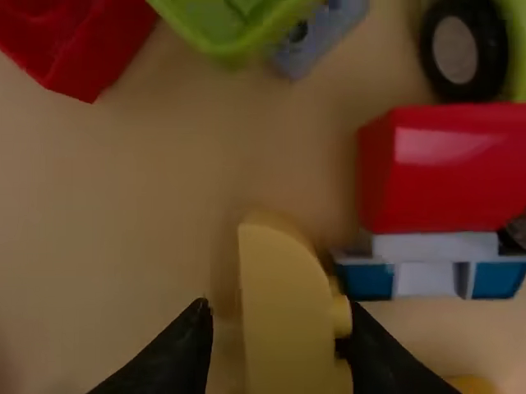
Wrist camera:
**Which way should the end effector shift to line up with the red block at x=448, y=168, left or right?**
Right for the red block at x=448, y=168.

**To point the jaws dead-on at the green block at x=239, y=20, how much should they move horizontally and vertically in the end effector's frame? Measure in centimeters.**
You'd move 0.8 centimeters left and 7.8 centimeters up.

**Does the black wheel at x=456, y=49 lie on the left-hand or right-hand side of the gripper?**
Right for the black wheel at x=456, y=49.

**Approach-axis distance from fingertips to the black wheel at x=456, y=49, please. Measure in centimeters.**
1.8 centimeters.

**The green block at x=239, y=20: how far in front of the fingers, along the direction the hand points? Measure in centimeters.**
Roughly 1.9 centimeters.

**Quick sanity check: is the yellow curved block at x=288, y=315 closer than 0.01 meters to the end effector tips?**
No

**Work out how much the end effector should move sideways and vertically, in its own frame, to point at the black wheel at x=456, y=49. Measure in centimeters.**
Go 4.6 centimeters right and 7.2 centimeters up.

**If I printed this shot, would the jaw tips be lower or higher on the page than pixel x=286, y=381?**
The jaw tips are higher in the shot.

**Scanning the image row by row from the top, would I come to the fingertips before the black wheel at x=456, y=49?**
No.

